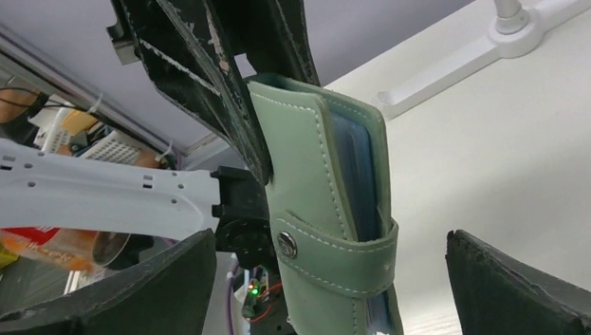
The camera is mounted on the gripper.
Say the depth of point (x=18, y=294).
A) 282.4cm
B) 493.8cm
A) 282.4cm
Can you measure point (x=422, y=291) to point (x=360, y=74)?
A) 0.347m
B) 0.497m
A) 0.347m
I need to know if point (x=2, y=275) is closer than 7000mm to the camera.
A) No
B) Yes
B) Yes
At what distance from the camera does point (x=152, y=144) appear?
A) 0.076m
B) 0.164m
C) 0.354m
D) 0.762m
D) 0.762m
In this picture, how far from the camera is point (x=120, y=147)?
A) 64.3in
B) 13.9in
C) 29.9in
C) 29.9in
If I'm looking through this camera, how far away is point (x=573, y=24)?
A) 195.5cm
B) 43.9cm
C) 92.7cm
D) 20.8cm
B) 43.9cm
